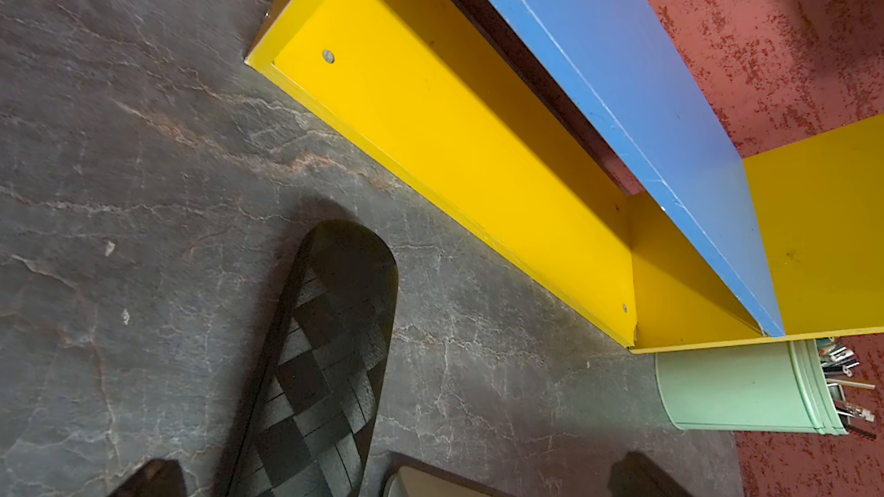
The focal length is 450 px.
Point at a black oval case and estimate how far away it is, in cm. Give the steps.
Pixel: (314, 400)
Edges: (256, 391), (373, 425)
Apparent size = sqrt((373 - 256)**2 + (425 - 391)**2) = 122 px
Actual size ~ 5.8 cm
Distance from the camera = focal length * actual size / apparent size = 450 * 5.8 / 122 = 21.4 cm
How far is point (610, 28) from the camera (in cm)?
29.0
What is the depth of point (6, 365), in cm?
16.5
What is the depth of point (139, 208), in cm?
20.9
